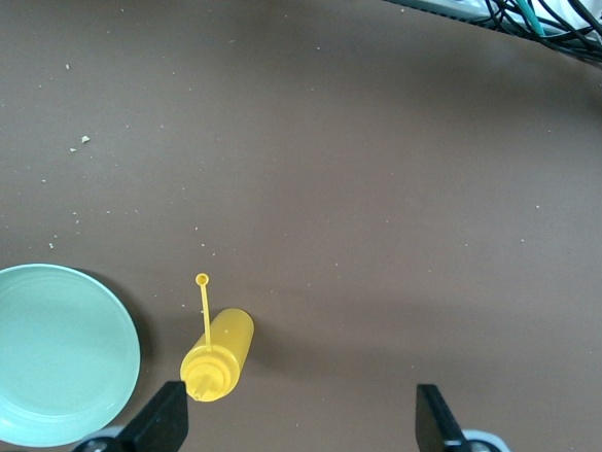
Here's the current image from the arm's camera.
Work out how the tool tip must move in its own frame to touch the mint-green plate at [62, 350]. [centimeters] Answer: 28.7 cm left, 8.5 cm down and 27.0 cm forward
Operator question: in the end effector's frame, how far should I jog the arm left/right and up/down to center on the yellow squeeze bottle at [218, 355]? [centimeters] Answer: 7.9 cm left and 4.4 cm down
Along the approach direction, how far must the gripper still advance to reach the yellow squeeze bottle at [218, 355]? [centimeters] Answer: around 15.3 cm
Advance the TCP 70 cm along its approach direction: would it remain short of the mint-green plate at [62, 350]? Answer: no
